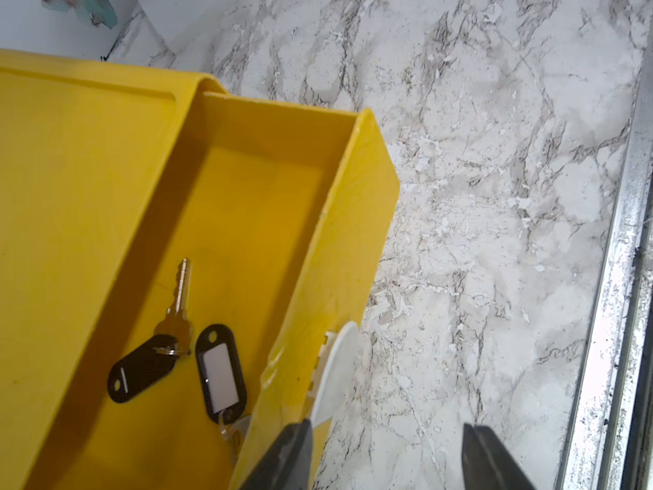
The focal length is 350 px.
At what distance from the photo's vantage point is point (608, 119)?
0.945ft

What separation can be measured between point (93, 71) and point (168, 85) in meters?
0.048

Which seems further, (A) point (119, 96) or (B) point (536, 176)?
(B) point (536, 176)

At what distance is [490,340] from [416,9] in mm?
362

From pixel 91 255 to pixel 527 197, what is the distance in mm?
318

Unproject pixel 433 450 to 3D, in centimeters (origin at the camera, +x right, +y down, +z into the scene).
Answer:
(9.1, 16.1, 28.3)

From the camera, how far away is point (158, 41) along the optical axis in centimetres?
55.6

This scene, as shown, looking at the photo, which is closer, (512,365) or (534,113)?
(512,365)

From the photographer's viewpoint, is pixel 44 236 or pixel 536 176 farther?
pixel 536 176

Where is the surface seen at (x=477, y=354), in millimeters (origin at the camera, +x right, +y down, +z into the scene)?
(131, 89, 286)

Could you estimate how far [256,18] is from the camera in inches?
19.50

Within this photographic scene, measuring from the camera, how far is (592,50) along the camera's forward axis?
1.013 ft

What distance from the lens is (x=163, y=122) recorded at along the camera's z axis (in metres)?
0.164

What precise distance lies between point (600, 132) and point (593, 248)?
0.107m

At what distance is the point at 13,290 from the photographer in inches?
6.63

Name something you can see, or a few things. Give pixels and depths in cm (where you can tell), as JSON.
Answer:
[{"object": "metal rail", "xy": [647, 247], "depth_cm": 25.7}, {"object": "keys", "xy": [175, 319]}, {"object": "yellow drawer", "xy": [258, 202]}]

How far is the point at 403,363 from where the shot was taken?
0.309m

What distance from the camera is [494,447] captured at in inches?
2.99
